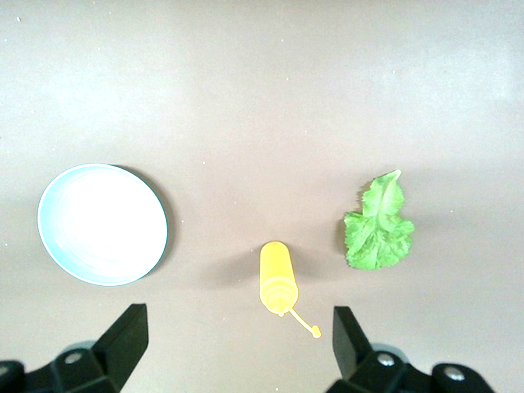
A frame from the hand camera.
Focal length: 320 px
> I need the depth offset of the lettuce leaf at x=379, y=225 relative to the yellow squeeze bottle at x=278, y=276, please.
It's 11.8cm farther away.
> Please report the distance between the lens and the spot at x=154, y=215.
Approximately 50.4cm.
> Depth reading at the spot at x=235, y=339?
That's 56.8cm.
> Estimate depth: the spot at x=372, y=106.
Around 48.0cm.
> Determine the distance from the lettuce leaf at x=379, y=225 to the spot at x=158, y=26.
roughly 44.9cm
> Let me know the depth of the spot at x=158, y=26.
Looks like 45.0cm.
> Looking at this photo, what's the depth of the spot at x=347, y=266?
53.9cm, roughly.
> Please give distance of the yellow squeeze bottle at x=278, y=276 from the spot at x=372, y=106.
I'd say 29.2cm.
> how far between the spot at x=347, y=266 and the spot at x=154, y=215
Roughly 32.8cm.
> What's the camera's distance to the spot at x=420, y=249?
It's about 53.4cm away.
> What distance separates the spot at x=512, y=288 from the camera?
Somewhere near 55.1cm.
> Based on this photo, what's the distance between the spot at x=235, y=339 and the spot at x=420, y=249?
Approximately 35.9cm.
